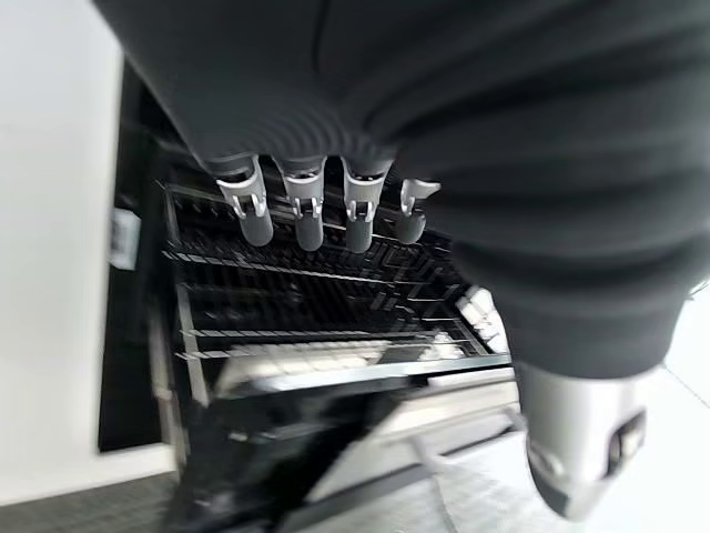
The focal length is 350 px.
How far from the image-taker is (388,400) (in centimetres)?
24.6

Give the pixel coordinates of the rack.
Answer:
(322, 323)

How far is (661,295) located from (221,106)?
9.3cm

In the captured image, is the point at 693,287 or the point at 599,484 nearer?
the point at 693,287

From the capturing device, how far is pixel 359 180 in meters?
0.142

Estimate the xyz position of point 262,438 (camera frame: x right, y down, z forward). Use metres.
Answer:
(-0.063, 0.097, 0.222)

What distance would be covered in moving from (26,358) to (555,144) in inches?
19.48

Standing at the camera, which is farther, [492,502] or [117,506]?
[492,502]

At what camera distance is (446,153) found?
0.064 meters

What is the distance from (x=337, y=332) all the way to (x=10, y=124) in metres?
0.414

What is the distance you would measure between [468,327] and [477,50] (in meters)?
0.666

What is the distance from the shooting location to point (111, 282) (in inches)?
13.40

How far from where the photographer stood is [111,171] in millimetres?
268

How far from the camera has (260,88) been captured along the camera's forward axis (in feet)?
0.216

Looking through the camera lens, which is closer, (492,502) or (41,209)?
(41,209)

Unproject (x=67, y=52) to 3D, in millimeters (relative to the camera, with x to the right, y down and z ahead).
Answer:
(-175, -140, 204)

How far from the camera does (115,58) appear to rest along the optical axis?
21.6 cm

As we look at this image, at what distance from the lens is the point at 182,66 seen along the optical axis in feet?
0.204
